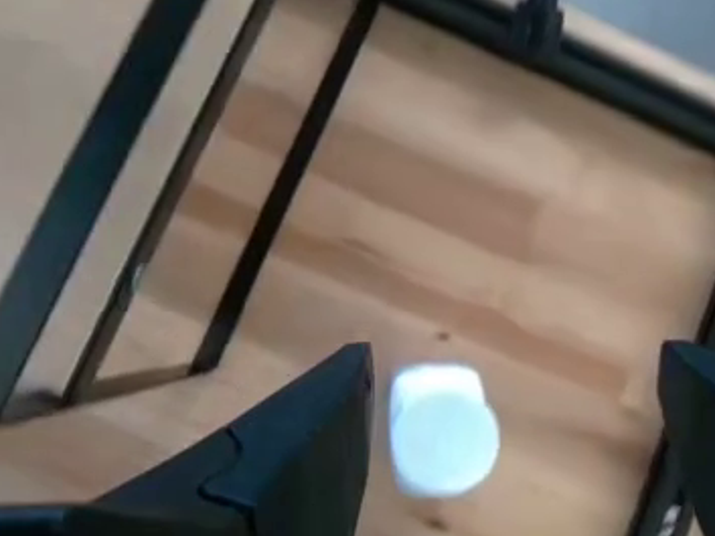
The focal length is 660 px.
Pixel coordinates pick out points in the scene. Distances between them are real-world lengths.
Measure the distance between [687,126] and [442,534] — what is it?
9.86 inches

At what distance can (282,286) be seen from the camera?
0.339m

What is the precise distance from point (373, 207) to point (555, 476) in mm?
167

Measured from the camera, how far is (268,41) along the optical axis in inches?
13.95

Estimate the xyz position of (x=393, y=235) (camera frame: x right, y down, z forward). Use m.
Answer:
(0.020, -0.017, 0.342)

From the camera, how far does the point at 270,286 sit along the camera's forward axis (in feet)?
1.112

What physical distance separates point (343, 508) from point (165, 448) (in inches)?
10.32

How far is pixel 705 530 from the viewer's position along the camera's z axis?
8.5 centimetres

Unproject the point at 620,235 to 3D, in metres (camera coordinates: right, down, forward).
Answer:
(0.143, -0.018, 0.341)

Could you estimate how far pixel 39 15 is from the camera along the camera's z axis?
0.631 ft

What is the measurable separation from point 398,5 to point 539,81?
0.086 m

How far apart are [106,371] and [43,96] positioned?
176mm

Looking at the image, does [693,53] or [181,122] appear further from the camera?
[693,53]

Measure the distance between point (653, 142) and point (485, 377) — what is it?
6.34 inches

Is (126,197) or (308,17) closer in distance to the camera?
(126,197)

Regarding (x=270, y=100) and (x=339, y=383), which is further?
(x=270, y=100)

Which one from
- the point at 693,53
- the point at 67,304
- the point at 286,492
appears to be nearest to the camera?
the point at 286,492

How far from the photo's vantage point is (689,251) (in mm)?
338

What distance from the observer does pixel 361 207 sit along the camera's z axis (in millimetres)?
344

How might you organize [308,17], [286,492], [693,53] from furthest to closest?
[693,53], [308,17], [286,492]

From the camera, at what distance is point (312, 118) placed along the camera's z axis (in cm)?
34.8

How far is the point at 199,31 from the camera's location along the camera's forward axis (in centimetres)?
16.9

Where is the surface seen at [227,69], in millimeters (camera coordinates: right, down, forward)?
(-36, -57, 197)
